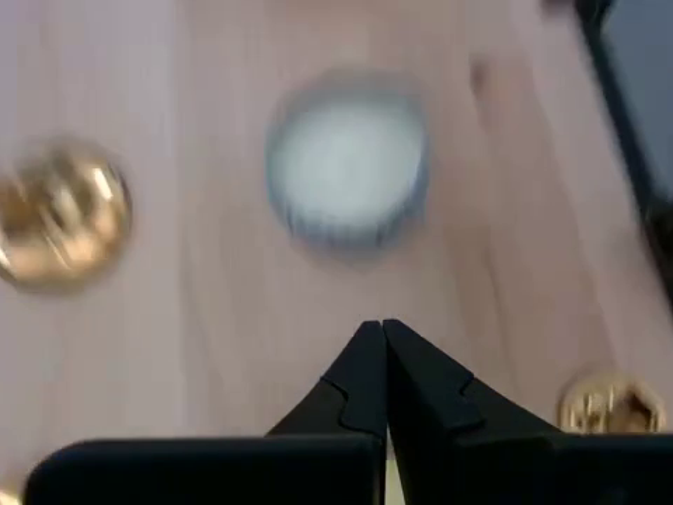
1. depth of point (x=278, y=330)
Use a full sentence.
From the viewpoint of this photo, point (x=278, y=330) is 18 cm away.
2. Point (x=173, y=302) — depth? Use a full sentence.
Looking through the camera, point (x=173, y=302) is about 19 cm away.
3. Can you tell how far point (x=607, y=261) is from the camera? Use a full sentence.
The depth of point (x=607, y=261) is 32 cm.
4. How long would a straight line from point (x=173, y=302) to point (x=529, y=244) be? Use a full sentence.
The segment joining point (x=173, y=302) and point (x=529, y=244) has a length of 25 cm.
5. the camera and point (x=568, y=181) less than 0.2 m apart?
No.
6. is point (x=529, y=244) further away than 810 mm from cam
No.
